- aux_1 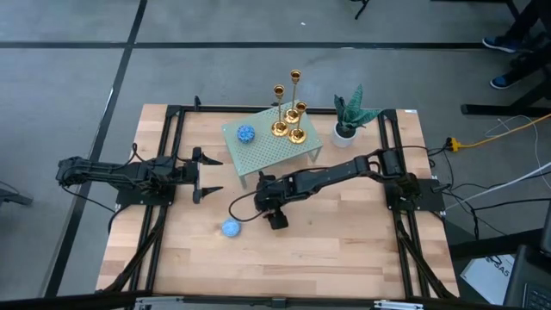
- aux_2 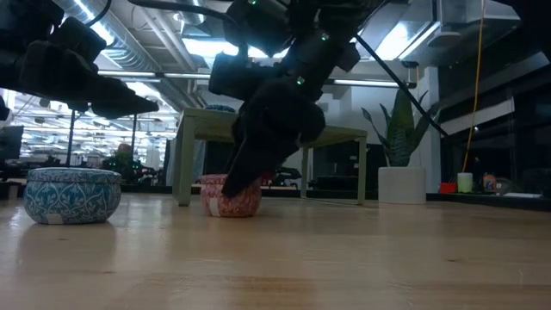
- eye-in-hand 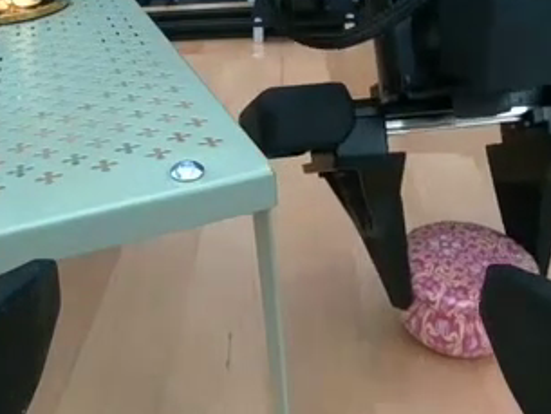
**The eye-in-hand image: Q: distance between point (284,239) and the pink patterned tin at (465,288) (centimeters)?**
13.1 centimeters

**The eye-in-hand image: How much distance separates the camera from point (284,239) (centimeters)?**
37.5 centimeters

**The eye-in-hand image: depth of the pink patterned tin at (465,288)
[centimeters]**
27.2 centimeters

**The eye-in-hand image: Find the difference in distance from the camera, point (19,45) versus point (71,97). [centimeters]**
6.0 centimeters

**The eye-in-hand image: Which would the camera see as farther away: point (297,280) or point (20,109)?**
Point (297,280)

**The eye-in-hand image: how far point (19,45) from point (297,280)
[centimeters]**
19.6 centimeters

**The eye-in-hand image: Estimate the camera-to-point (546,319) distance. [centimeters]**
9.2 centimeters

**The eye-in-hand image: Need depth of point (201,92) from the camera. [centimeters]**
21.0 centimeters

